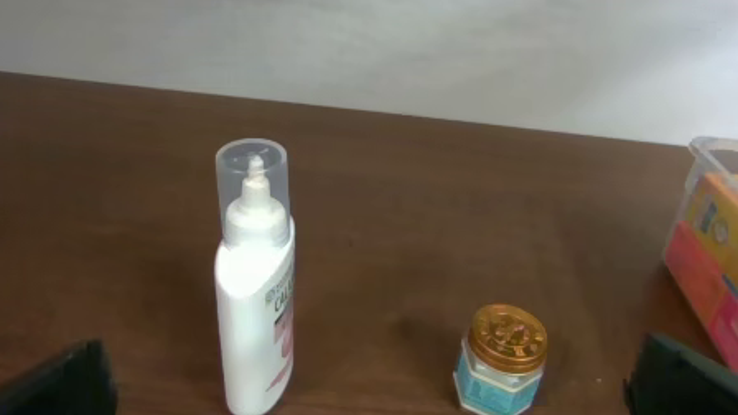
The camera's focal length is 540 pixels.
Prompt: If the hand sits mid-frame, which side of it, right or left, has more room to spare because of the container located at (498, 373)?
Response: Left

Prompt: For a person standing where the camera is and facing the same way, which hand, right or left, is farther from the white bottle located at (256, 249)?
Response: Right

